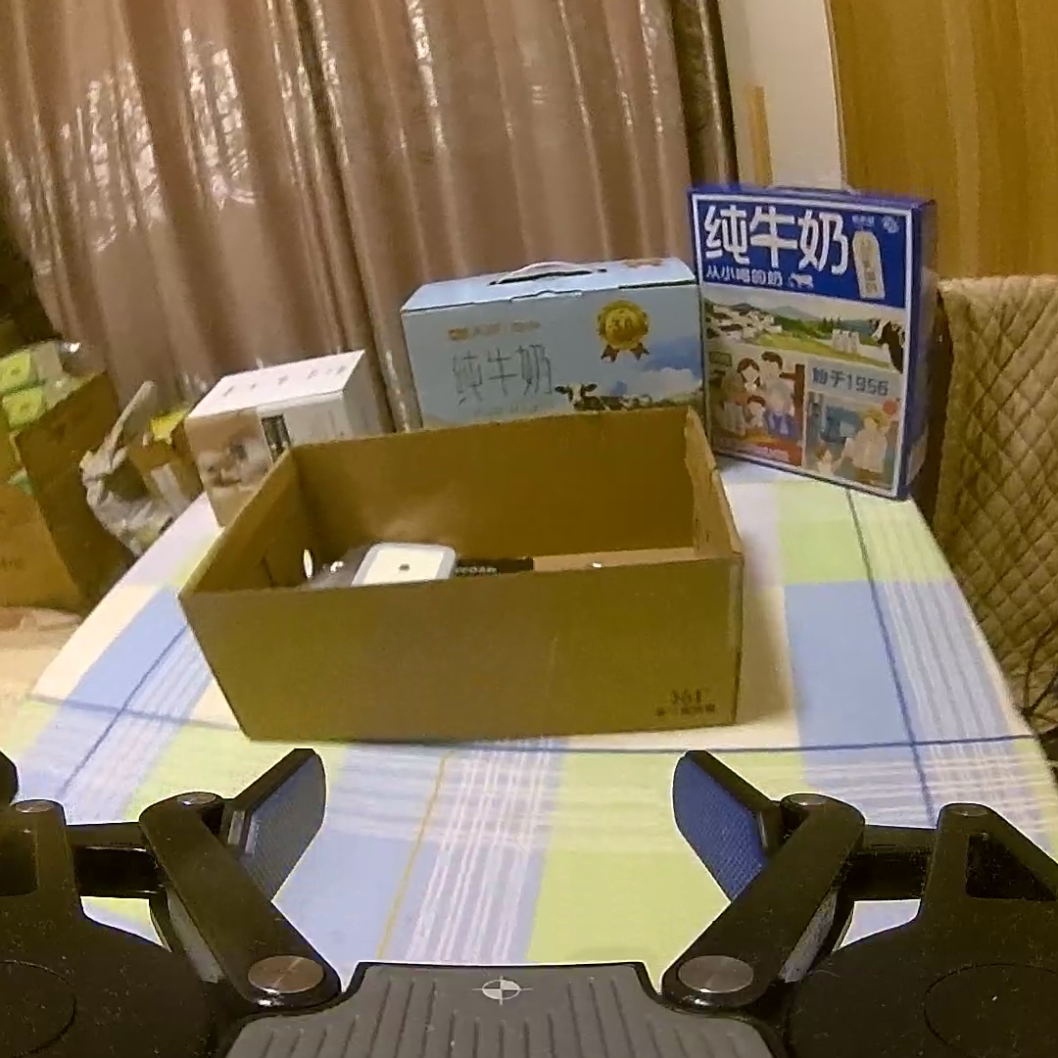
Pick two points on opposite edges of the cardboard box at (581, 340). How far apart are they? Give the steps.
True size ≈ 26.8 cm
Endpoints: (408, 348), (700, 335)
Size in the image = sqrt((700 - 408)^2 + (348 - 335)^2) = 292 px
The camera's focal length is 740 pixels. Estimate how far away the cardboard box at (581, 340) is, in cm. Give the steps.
Depth = focal length * true size / size in the image = 740 * 26.8 / 292 = 67.9 cm
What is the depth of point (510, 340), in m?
0.640
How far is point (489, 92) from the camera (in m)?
1.296
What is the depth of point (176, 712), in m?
0.530
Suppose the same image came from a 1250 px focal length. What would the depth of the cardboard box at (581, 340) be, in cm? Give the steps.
Depth = focal length * true size / size in the image = 1250 * 26.8 / 292 = 114.7 cm
